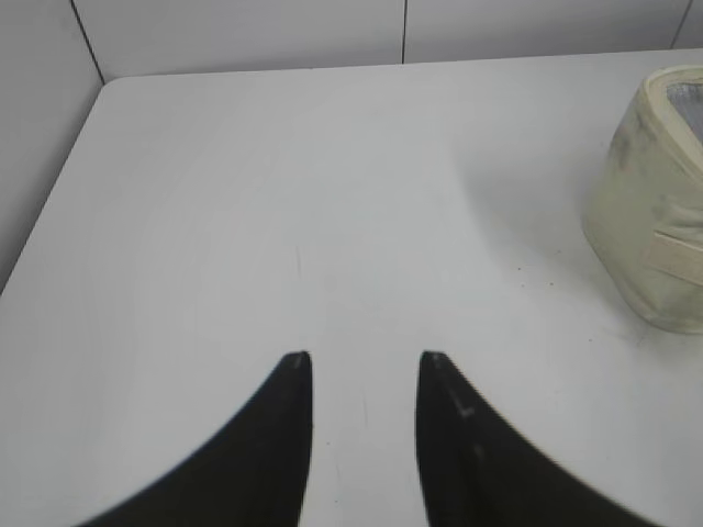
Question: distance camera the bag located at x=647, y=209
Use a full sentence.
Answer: The distance between the lens and the bag located at x=647, y=209 is 0.374m.

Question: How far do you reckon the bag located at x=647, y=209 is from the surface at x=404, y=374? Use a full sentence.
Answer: Between the bag located at x=647, y=209 and the surface at x=404, y=374, the distance is 0.203m.

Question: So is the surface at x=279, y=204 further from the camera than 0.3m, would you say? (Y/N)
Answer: Y

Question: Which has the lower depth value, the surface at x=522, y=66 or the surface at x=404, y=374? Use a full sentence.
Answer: Comparing how far the surface at x=522, y=66 and the surface at x=404, y=374 are from the camera, the nearer is the surface at x=404, y=374.

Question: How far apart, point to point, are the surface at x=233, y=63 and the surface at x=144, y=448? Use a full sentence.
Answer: The real-world distance between the surface at x=233, y=63 and the surface at x=144, y=448 is approximately 0.509m.

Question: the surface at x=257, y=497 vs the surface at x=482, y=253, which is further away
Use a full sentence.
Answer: Of the surface at x=257, y=497 and the surface at x=482, y=253, the more remote from the camera is the surface at x=482, y=253.

